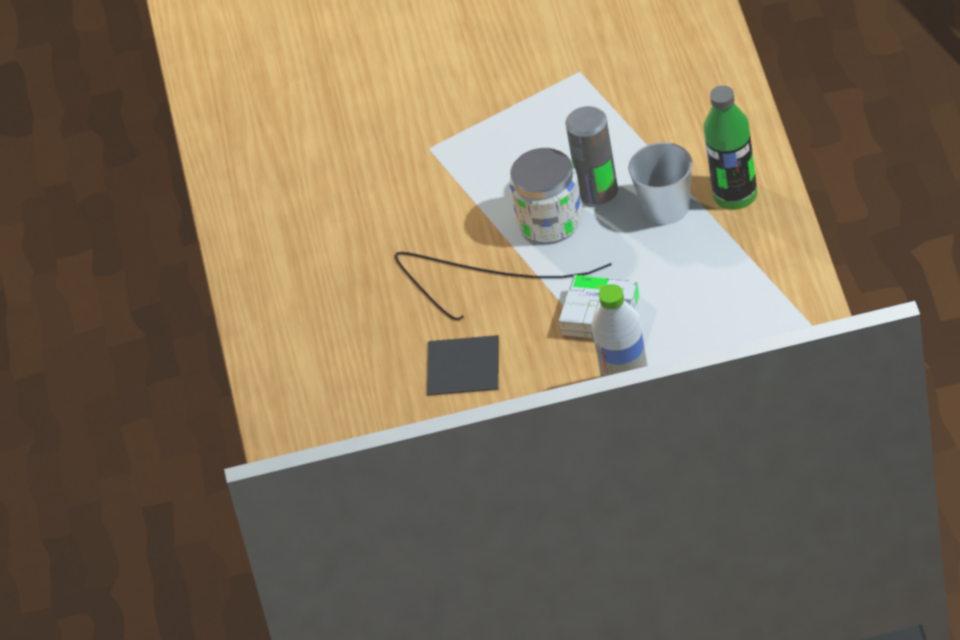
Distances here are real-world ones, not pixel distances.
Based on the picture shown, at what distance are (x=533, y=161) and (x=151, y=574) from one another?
94.3 centimetres

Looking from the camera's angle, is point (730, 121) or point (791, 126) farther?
point (791, 126)

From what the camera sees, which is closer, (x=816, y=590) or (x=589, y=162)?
(x=816, y=590)

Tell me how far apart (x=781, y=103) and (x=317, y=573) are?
1.79 metres

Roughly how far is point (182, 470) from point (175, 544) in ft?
0.44

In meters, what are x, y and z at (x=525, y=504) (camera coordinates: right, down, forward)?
(0.051, 0.208, 4.852)

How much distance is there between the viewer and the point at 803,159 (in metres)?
6.34

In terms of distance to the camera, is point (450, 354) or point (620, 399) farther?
point (450, 354)

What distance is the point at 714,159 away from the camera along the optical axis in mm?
5388

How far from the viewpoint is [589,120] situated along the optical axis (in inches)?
212.50

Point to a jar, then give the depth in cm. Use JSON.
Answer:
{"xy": [545, 195], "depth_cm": 538.7}

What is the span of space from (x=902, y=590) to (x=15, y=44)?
7.179 feet

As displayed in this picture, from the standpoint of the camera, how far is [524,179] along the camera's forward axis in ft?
17.71

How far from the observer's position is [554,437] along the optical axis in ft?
15.69

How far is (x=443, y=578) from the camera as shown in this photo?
491.6cm

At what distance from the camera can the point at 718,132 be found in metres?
5.35

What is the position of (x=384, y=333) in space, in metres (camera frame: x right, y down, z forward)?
(-0.120, 0.017, 5.385)

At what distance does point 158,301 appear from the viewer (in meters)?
6.33

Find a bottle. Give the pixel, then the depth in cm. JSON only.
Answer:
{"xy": [729, 151], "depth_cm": 536.7}
